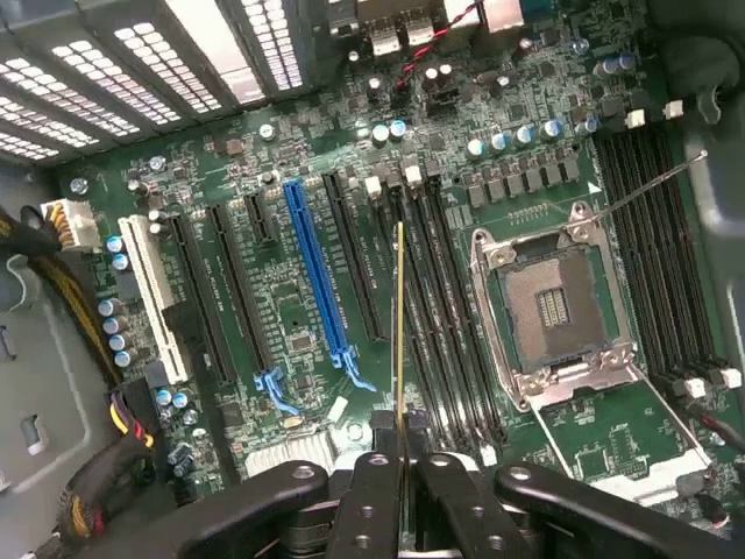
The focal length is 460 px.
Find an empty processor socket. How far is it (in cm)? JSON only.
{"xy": [552, 310], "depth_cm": 24.6}
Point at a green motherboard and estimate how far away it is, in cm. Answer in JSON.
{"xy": [290, 349], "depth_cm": 24.4}
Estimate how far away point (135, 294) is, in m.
0.233
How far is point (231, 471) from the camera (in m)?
0.243
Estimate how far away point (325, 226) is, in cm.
23.9
